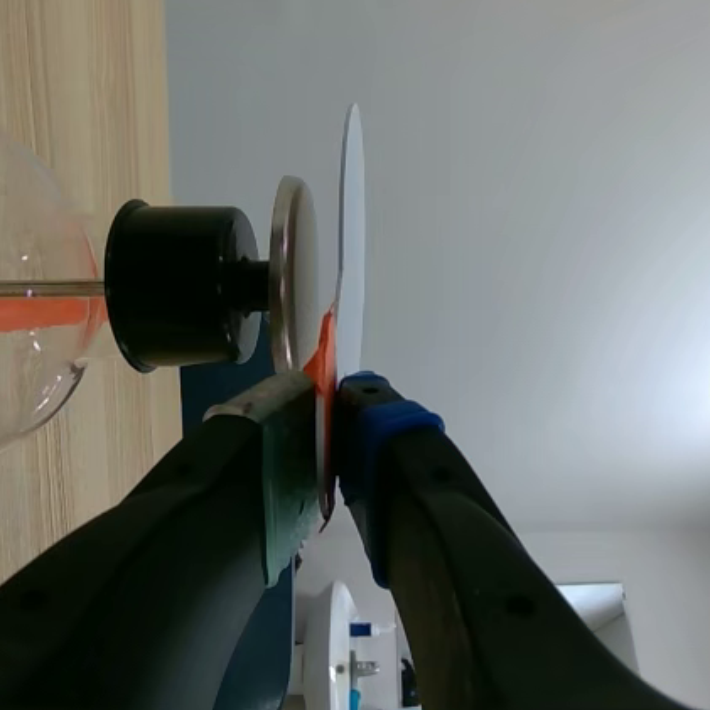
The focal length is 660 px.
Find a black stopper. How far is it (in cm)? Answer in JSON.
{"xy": [184, 274], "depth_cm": 14.0}
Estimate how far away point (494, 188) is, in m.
1.16
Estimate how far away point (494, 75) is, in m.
0.98
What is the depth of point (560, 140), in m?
1.08
